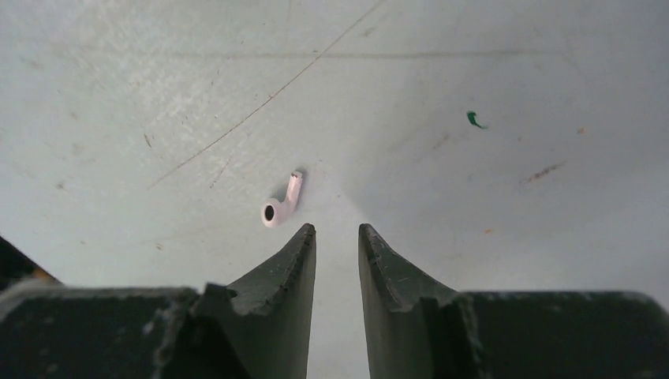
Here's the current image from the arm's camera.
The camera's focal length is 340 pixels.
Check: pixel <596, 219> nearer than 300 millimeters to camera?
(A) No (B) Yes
(B)
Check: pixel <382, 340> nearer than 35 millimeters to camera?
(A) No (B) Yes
(A)
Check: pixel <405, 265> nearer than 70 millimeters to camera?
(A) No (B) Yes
(A)
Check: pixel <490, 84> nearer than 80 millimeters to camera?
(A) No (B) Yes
(A)
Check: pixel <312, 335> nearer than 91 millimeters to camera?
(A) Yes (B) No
(B)
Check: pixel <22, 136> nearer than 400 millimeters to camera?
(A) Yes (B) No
(A)
